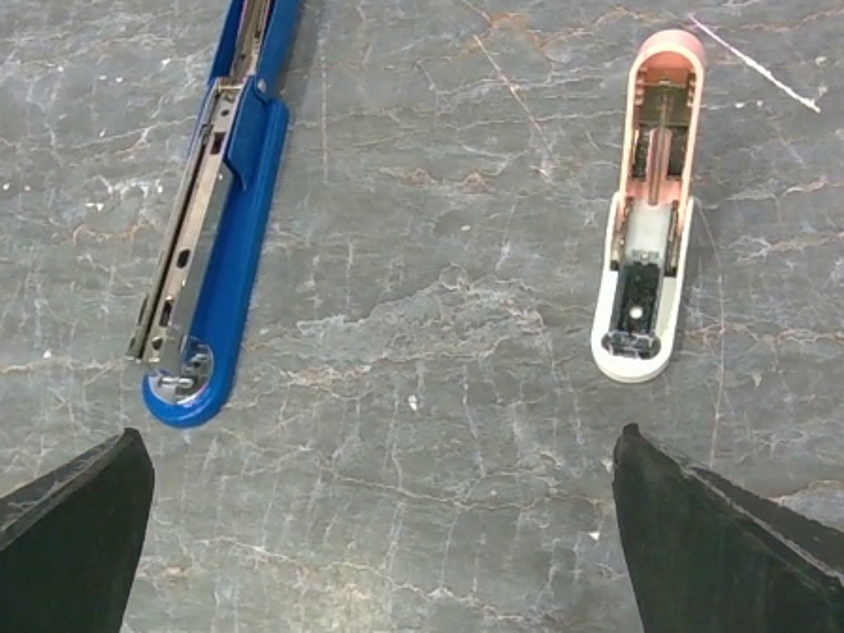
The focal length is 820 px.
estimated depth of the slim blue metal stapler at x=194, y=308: 31.5 cm
